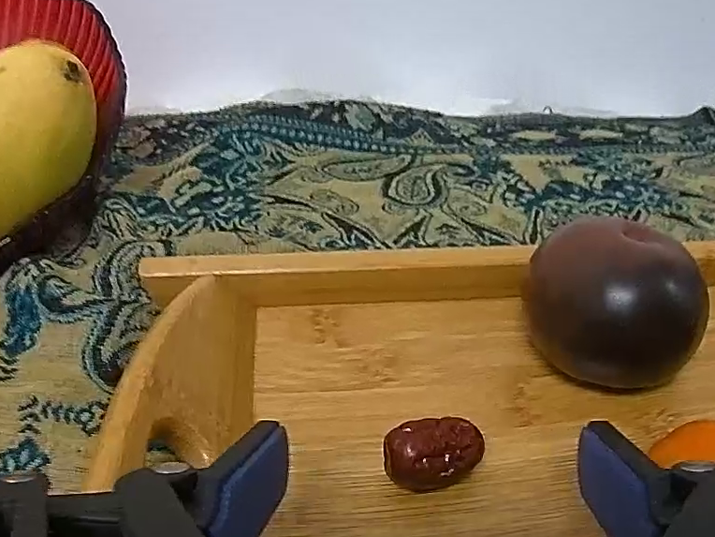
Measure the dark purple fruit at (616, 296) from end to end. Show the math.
Real size ≈ 5.5 cm
Endpoints: (596, 384), (634, 222)
Size in the image = √((634 - 596)² + (384 - 222)²) = 166 px
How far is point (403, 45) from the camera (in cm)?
52.4
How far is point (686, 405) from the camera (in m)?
0.226
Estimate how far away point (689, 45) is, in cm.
56.6
